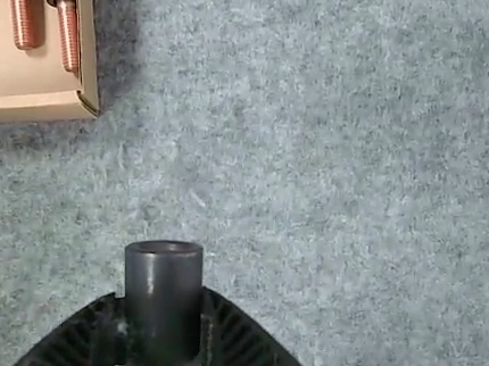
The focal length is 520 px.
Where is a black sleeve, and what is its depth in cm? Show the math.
Location: (162, 273)
Edges: (125, 320), (200, 320)
Apparent span = 200 - 125 = 75 px
Actual span ~ 1.8 cm
Distance = focal length * actual span / apparent span = 520 * 1.8 / 75 = 12.5 cm
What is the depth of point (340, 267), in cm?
25.9
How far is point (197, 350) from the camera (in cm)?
12.9
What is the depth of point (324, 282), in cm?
26.0
